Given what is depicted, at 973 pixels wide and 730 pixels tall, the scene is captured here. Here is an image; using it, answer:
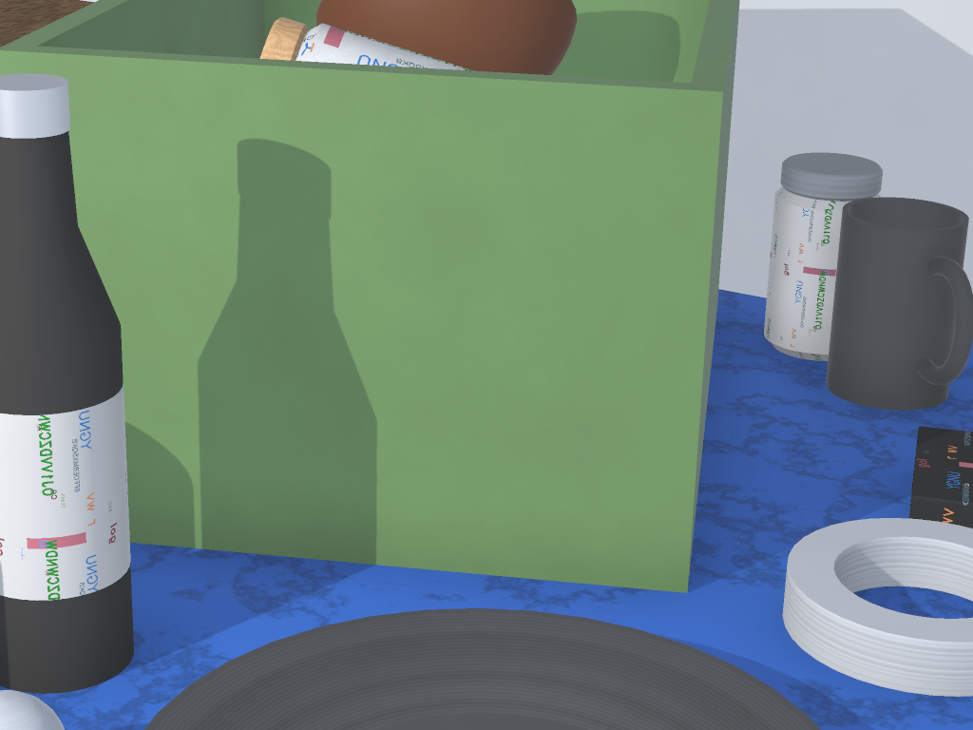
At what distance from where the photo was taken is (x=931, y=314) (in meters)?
1.022

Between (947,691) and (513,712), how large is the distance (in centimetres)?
17.3

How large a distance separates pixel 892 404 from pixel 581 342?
305 millimetres

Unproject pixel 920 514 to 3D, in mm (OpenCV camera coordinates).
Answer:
(197, 68, 866)

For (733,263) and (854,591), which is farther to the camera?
(733,263)

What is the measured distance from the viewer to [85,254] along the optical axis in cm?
69.9

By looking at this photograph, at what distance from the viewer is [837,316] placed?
1.048 metres

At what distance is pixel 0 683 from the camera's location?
73.6 cm

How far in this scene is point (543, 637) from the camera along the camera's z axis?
750mm

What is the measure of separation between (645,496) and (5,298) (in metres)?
0.285

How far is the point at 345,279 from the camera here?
80.0 cm

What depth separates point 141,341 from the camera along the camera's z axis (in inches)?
32.42

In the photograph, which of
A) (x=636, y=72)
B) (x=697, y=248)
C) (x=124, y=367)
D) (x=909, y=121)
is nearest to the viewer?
(x=697, y=248)

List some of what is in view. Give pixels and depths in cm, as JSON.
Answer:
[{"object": "mug", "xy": [900, 304], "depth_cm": 101.8}]

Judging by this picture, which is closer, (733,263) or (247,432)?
(247,432)

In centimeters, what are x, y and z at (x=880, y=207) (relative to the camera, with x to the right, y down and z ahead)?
(22.0, -8.8, 106.5)

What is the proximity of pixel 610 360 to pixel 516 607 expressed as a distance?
0.370 feet

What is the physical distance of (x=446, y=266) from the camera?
0.792 meters
